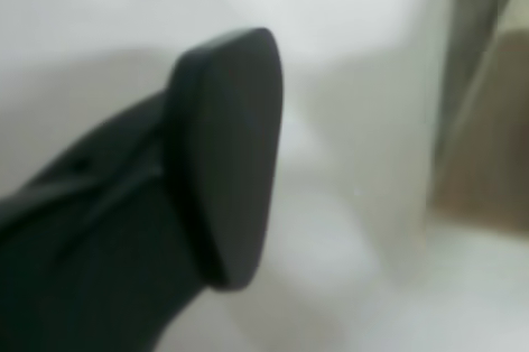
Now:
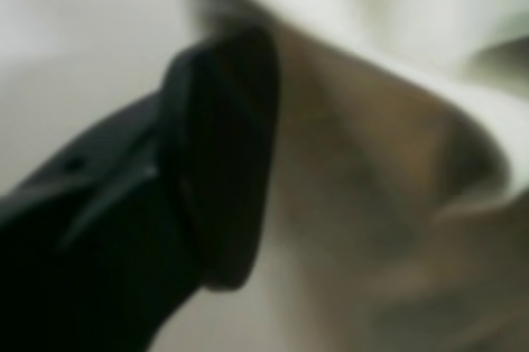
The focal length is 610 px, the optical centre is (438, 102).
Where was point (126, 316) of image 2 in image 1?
on the gripper
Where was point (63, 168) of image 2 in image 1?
on the gripper
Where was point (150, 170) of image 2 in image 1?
on the gripper
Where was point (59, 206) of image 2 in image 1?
on the gripper
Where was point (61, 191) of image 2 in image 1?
on the gripper
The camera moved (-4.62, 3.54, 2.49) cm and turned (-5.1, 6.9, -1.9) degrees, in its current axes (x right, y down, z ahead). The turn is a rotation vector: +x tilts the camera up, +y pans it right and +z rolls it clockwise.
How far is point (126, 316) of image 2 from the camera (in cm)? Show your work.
In image 1: it moves with the camera, so can't triangulate
Estimated depth: about 7.5 cm
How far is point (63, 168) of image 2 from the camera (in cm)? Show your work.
In image 1: it moves with the camera, so can't triangulate
Estimated depth: about 7.6 cm
